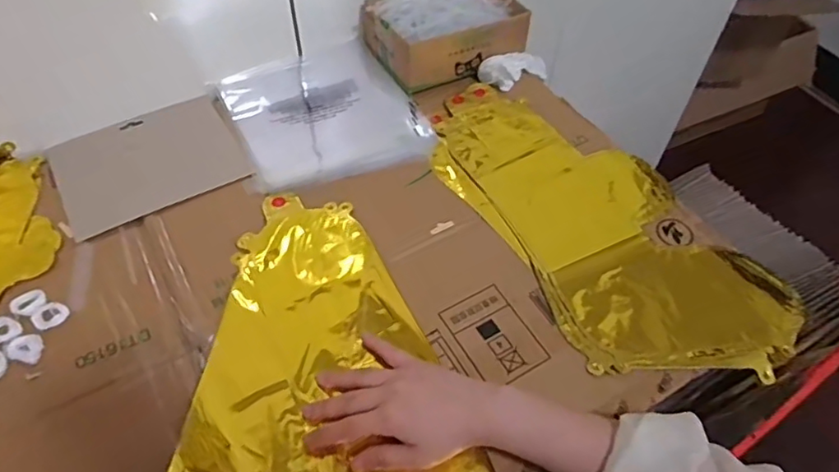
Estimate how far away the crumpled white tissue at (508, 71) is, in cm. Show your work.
Edge pixels: (478, 79), (543, 60)
True size ≈ 8.8 cm
Size in the image = sqrt((543 - 478)^2 + (79 - 60)^2) = 68 px
Focal length ≈ 580 px
Depth = focal length * true size / size in the image = 580 * 8.8 / 68 = 75.1 cm
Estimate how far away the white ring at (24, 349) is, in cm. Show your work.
Edge pixels: (4, 347), (44, 347)
True size ≈ 3.5 cm
Size in the image = 44 - 4 = 40 px
Depth = focal length * true size / size in the image = 580 * 3.5 / 40 = 50.8 cm
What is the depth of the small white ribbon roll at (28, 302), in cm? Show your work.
Edge pixels: (10, 311), (45, 294)
True size ≈ 3.6 cm
Size in the image = sqrt((45 - 10)^2 + (311 - 294)^2) = 39 px
Depth = focal length * true size / size in the image = 580 * 3.6 / 39 = 53.5 cm
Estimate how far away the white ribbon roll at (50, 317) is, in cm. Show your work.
Edge pixels: (33, 324), (67, 306)
True size ≈ 3.5 cm
Size in the image = sqrt((67 - 33)^2 + (324 - 306)^2) = 38 px
Depth = focal length * true size / size in the image = 580 * 3.5 / 38 = 53.4 cm
